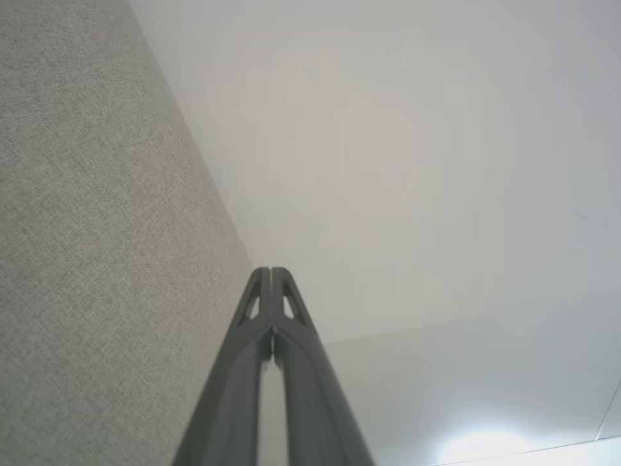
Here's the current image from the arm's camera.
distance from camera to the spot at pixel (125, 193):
225 millimeters
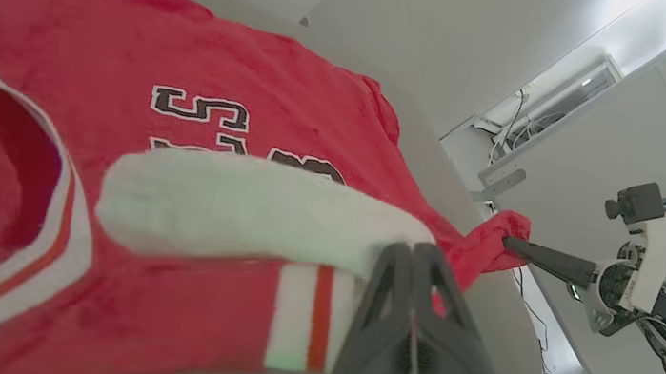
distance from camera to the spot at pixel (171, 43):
308 millimeters
